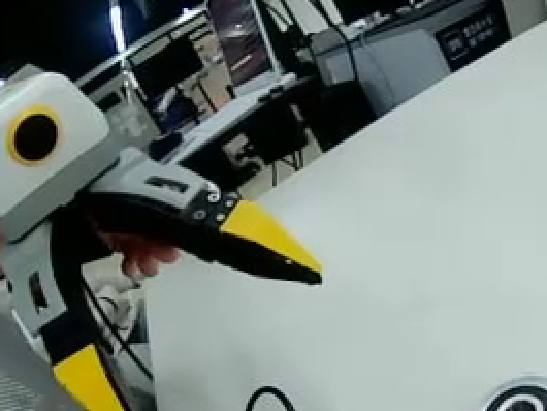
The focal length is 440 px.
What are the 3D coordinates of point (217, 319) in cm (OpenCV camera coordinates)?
(-5.0, 10.0, 37.6)

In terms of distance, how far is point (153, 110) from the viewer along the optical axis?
3635 mm

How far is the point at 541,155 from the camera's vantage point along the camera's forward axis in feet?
1.057

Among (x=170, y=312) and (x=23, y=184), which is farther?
(x=170, y=312)

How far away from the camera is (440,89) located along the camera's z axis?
646 millimetres

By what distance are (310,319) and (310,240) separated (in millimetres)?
124

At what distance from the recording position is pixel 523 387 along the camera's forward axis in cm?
14.2

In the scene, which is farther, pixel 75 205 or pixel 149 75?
pixel 149 75

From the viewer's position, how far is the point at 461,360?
0.644ft

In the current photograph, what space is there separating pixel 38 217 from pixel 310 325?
0.190 metres

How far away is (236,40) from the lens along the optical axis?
78.5cm

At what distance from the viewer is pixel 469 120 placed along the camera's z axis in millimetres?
472

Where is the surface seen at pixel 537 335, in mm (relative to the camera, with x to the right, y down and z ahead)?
(131, 61, 181)

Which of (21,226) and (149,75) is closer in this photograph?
(21,226)

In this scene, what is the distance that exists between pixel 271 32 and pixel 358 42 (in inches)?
70.35

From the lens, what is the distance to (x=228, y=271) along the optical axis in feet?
1.502

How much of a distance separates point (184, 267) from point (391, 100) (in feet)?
6.475

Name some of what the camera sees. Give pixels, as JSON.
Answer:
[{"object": "black rubber ring", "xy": [269, 393]}]
